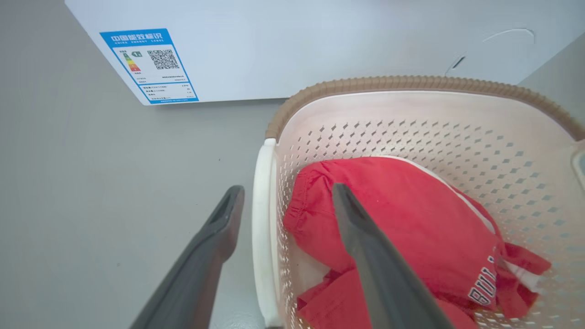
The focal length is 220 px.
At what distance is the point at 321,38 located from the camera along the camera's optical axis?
0.843ft

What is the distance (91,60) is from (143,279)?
1.400ft

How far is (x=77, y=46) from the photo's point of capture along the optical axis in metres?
0.423

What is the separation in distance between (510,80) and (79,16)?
59.3 cm

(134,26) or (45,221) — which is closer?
(134,26)

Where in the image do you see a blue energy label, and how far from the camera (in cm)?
(149, 66), 27.6 cm

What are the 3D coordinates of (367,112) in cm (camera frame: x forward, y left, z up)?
(22.8, -7.7, 6.4)

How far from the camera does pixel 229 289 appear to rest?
0.274 metres

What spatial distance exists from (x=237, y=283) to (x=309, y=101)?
0.231 metres

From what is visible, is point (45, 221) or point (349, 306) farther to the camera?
point (45, 221)

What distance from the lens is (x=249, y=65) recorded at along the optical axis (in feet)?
0.945

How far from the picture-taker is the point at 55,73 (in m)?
0.395

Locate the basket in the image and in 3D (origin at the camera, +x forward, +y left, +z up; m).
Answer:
(412, 137), at (0.263, -0.141, 0.044)

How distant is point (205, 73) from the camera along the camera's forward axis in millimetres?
295

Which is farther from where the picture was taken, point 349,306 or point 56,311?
point 56,311

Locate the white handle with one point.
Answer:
(262, 237)

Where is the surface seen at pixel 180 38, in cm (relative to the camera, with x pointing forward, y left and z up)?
(24.3, 12.4, 15.1)

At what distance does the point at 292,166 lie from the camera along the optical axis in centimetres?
24.5

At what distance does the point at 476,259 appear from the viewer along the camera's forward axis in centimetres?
21.9

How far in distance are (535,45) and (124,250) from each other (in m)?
0.617
